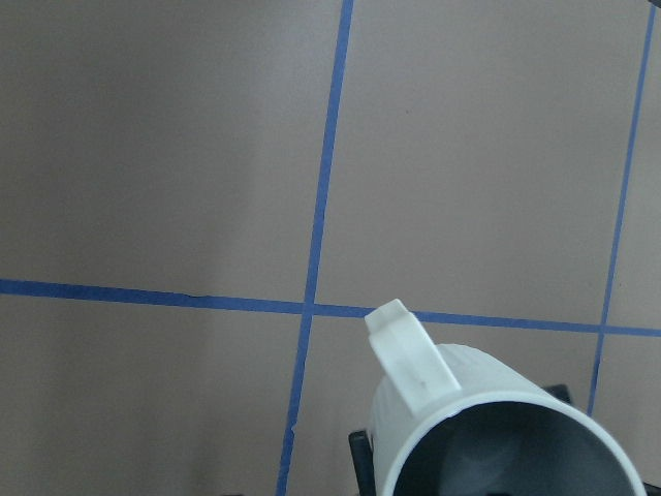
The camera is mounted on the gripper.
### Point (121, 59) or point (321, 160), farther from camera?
point (321, 160)

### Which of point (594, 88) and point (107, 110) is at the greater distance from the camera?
point (594, 88)

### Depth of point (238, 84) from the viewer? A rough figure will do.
37 cm

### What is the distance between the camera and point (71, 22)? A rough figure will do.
32 cm

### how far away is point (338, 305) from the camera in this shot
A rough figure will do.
42 cm

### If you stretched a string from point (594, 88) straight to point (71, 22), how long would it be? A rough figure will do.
52 cm

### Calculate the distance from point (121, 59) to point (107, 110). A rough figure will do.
4 cm

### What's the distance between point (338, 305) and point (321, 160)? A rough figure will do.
13 cm

